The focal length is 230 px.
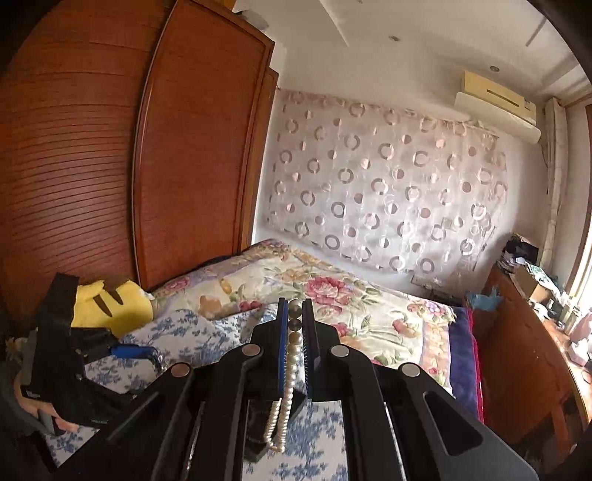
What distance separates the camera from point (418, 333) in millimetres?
947

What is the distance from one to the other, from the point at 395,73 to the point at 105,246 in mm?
2452

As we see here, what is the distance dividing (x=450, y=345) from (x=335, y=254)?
1.45m

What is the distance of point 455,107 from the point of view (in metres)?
1.30

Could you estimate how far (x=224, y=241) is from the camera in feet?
4.45

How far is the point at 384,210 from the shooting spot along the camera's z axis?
74.00 inches

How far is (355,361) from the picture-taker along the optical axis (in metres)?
0.07

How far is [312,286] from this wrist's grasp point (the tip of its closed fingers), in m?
1.14

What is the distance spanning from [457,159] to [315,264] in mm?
1503

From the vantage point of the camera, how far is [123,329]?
0.53 meters

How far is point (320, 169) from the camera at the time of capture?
203.8 cm

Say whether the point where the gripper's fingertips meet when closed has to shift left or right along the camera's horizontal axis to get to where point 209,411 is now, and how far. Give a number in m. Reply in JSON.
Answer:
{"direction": "left", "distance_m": 0.025}

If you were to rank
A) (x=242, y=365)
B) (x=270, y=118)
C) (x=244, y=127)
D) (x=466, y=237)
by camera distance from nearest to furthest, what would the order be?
(x=242, y=365) → (x=244, y=127) → (x=466, y=237) → (x=270, y=118)

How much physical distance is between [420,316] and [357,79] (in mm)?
2049

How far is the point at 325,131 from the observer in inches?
75.16

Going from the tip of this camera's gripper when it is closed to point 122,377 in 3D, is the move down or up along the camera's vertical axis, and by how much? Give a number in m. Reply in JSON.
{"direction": "down", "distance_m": 0.194}

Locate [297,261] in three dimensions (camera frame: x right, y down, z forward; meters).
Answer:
(0.014, 0.077, 1.449)

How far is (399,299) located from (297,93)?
6.808ft

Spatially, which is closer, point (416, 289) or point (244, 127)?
point (244, 127)

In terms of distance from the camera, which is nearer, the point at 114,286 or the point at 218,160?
the point at 114,286

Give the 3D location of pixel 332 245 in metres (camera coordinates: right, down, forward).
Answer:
(0.361, -0.039, 2.189)

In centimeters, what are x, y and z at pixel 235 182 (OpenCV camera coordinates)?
(-35.2, -39.4, 127.8)

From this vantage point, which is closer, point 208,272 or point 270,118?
point 208,272

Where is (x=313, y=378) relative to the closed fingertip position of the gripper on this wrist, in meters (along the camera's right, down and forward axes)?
(0.005, 0.008, -0.059)

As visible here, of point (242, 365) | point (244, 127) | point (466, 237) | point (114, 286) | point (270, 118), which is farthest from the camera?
point (270, 118)

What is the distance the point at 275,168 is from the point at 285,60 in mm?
1282

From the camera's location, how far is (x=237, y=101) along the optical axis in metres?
1.03
